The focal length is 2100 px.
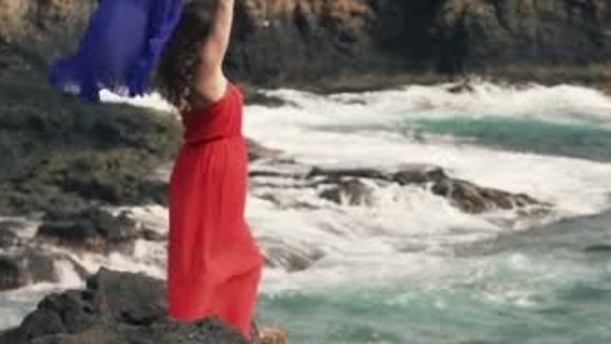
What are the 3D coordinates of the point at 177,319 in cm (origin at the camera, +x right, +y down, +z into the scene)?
(-41, 48, 679)

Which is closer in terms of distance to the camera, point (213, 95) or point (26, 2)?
point (213, 95)

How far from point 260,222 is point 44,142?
14.1 feet

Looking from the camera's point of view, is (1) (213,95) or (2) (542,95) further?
(2) (542,95)

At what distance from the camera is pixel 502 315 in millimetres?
16664

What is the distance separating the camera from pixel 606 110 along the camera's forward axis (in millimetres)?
35167

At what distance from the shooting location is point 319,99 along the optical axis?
109 feet

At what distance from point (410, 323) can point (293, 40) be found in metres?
20.0

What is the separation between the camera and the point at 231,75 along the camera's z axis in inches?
1378

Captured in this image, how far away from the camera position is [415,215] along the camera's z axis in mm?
21902

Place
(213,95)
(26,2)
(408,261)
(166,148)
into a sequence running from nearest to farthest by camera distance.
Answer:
1. (213,95)
2. (408,261)
3. (166,148)
4. (26,2)

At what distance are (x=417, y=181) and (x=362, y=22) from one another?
14.0m

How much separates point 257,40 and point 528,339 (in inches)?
797

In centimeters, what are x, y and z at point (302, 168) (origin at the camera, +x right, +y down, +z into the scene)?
(-3, -4, 2448)

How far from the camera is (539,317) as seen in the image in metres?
16.6

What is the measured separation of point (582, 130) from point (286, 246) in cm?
1313

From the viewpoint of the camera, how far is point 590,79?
36928 millimetres

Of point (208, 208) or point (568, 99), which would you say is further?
point (568, 99)

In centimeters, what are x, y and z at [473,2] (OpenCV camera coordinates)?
(297, -299, 3708)

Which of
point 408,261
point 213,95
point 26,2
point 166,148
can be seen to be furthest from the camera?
point 26,2

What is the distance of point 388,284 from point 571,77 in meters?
19.5

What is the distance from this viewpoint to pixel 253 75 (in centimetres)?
3492

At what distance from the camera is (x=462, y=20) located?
3654 cm
